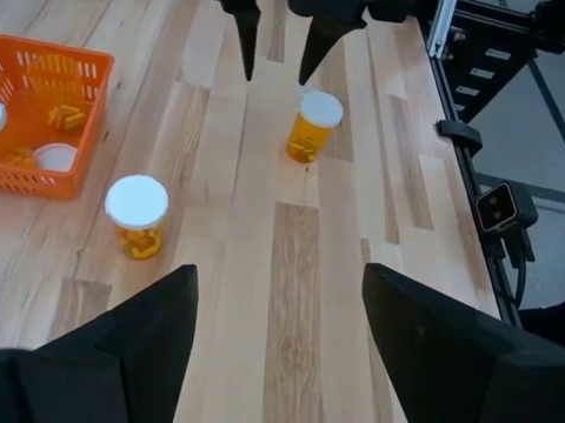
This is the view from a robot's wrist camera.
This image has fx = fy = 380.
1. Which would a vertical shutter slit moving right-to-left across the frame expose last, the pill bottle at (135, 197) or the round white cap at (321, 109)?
The pill bottle
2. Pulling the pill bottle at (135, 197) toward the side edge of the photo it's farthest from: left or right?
Right
